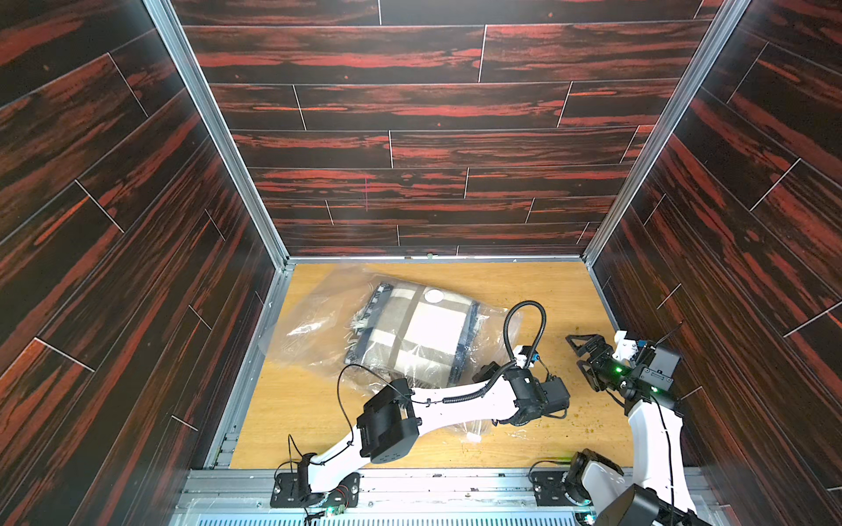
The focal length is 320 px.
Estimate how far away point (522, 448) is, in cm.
81.5
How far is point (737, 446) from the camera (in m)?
0.683
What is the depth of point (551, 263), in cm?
122.8
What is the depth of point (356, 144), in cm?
89.6
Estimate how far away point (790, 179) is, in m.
0.576
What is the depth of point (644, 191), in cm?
96.6
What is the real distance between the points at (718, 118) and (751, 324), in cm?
45.9
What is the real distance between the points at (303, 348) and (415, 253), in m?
0.551
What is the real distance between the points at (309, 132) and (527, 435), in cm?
99.3
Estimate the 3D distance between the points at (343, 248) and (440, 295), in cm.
50.5
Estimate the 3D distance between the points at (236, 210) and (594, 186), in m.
1.104
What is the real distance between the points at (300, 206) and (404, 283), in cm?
44.8
